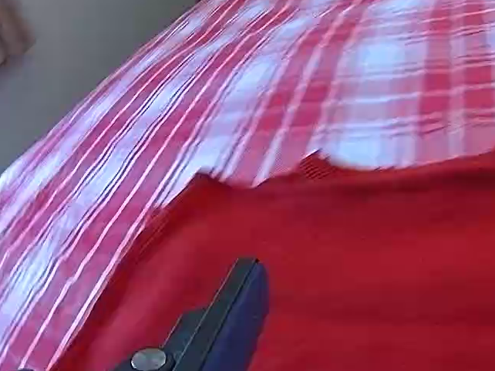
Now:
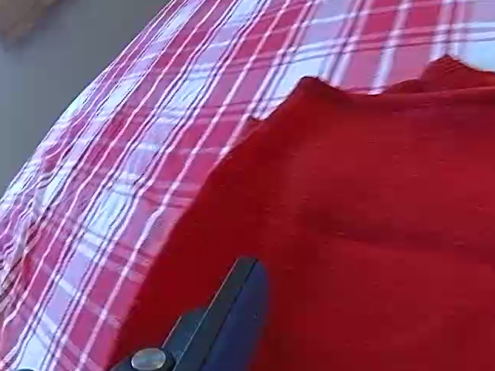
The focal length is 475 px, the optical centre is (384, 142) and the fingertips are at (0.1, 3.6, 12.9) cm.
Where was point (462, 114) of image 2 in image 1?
[320, 202]
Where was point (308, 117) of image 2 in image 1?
[199, 202]
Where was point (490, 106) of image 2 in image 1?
[347, 195]
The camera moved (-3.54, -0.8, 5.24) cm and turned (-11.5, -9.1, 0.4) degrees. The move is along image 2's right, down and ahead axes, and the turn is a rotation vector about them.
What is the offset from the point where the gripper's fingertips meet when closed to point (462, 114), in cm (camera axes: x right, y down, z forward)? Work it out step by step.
Match in image 1: (320, 202)
Lens distortion: small
Corrected for the turn = (320, 202) rotated by (11.5, 9.1, -0.4) degrees = (396, 106)
Parallax in x = 396 - 462 = -66 px
Pixels from centre = 396 - 384 = 12 px
Depth = (focal length * move right - pixels from centre * move ahead) / parallax = (475 * (-3.54) - 12 * 5.24) / (-66) = (-1681.5 - 62.88) / (-66) = -1744.38 / (-66) = 26.4 cm
Right of the camera = (x - centre x) * depth / focal length = (462 - 384) * 26.4 / 475 = 4.3 cm
Down from the camera = (y - centre y) * depth / focal length = (114 - 142) * 26.4 / 475 = -1.6 cm
Offset = (right, down, depth) - fingertips = (4.3, -1.6, 26.4) - (0.1, 3.6, 12.9) = (4.2, -5.2, 13.5) cm
Would the fingertips close on that exact spot? no
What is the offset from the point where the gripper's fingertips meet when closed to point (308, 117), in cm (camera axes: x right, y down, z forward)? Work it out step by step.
Match in image 1: (199, 202)
Lens distortion: too large to triangulate
Estimated depth ≈ 30.9 cm
Right of the camera = (x - centre x) * depth / focal length = (308 - 384) * 30.9 / 475 = -4.9 cm
Down from the camera = (y - centre y) * depth / focal length = (117 - 142) * 30.9 / 475 = -1.6 cm
Offset = (right, down, depth) - fingertips = (-4.9, -1.6, 30.9) - (0.1, 3.6, 12.9) = (-5.0, -5.2, 18.0) cm
Would the fingertips close on that exact spot? no
